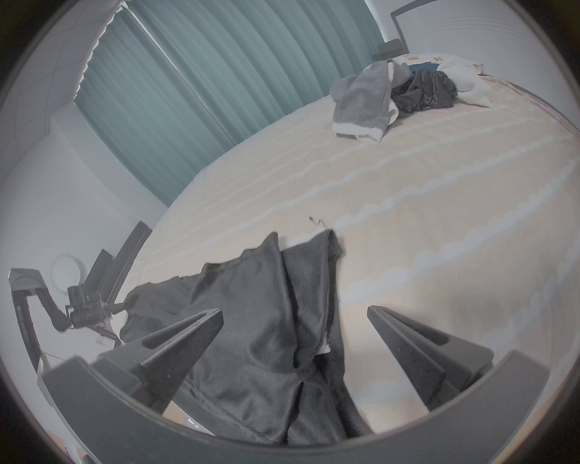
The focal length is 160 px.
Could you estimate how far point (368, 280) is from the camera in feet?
0.394

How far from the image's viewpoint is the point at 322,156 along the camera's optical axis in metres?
0.290

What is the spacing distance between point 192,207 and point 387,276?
0.698 meters

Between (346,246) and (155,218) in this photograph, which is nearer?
(346,246)

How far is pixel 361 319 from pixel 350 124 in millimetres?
328

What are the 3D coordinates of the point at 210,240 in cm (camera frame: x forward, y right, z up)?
(31.1, -16.7, -1.8)

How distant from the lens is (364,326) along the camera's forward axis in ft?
0.328

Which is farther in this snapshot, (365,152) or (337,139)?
(337,139)

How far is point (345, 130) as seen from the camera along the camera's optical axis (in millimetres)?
279

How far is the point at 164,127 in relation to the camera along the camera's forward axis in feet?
4.158

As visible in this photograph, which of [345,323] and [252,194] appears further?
[252,194]

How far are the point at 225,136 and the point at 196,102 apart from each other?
0.466 meters

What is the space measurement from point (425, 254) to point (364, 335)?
0.081 m

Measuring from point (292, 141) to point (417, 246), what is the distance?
1.517 feet

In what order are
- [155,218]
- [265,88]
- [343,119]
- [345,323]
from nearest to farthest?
[345,323]
[343,119]
[265,88]
[155,218]

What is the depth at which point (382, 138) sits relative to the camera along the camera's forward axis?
0.234 meters

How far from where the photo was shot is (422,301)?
87 millimetres

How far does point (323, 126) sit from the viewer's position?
41.1 centimetres

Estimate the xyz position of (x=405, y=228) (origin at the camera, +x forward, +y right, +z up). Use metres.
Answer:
(0.128, 0.108, 0.003)

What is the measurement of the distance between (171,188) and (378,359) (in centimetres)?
264.4

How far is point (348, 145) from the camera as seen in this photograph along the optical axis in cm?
27.1

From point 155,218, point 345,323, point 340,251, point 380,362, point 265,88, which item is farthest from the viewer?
point 155,218

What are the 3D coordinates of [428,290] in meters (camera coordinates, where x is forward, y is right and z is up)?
(0.089, 0.102, -0.043)
